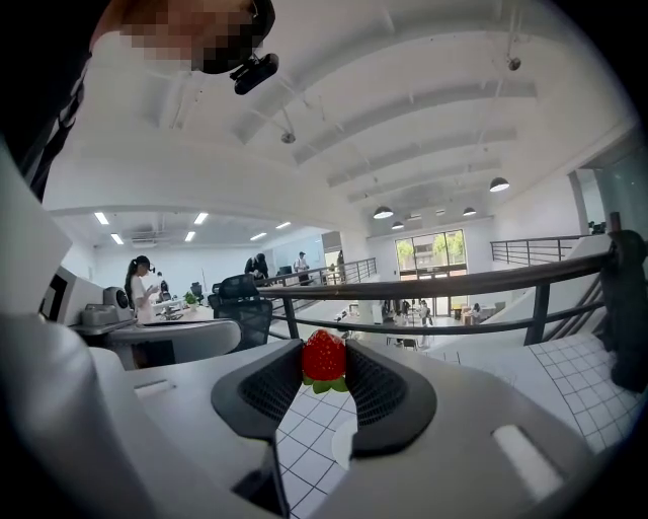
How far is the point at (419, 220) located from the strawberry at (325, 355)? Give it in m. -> 6.90 meters
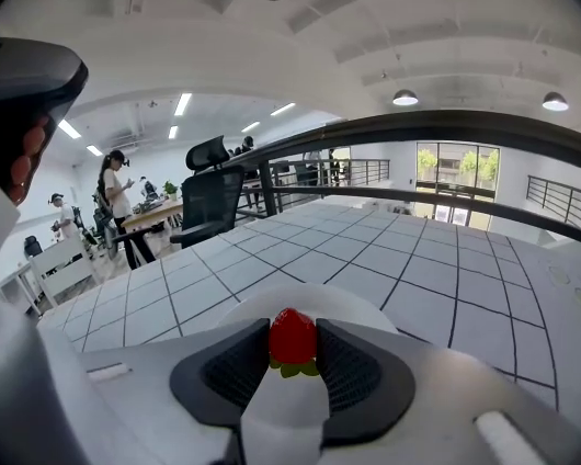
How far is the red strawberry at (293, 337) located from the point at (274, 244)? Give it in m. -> 0.21 meters
